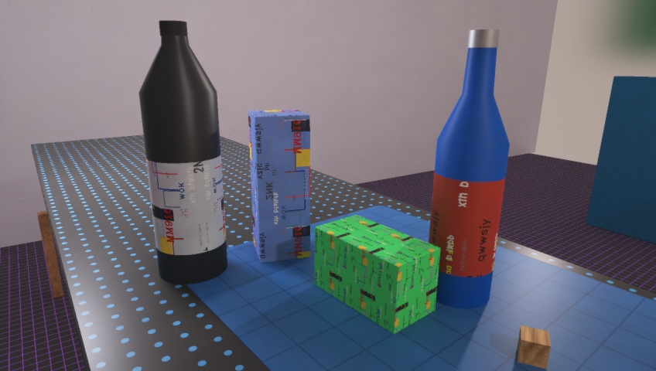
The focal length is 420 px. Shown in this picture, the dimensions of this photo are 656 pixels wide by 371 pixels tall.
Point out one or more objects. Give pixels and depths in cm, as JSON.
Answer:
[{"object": "bottle", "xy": [183, 161], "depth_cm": 48.6}, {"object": "cube", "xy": [534, 347], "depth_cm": 38.6}, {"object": "box", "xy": [377, 270], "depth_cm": 43.6}]

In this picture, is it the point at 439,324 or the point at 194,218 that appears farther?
the point at 194,218

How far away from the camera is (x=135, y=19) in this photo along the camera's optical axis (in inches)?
97.99

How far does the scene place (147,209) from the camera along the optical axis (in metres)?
0.80

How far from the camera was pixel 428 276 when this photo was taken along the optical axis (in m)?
0.45

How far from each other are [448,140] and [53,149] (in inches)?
51.80

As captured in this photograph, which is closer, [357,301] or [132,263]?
[357,301]

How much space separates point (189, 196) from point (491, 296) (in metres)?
0.38

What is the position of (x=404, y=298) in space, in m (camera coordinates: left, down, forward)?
(-0.078, 0.116, 0.431)

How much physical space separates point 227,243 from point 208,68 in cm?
239.0

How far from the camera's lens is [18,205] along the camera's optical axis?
2392 millimetres

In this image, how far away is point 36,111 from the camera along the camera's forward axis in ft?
7.65

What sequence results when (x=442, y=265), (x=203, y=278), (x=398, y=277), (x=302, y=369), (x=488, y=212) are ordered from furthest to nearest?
(x=203, y=278) → (x=442, y=265) → (x=488, y=212) → (x=398, y=277) → (x=302, y=369)

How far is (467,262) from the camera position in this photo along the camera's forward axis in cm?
46.5

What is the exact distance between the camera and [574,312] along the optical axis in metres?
0.48

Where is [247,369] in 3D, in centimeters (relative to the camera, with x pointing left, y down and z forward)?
(7.3, 16.7, 38.4)

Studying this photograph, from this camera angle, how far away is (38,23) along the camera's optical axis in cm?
224.5

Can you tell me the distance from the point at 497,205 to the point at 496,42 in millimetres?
169
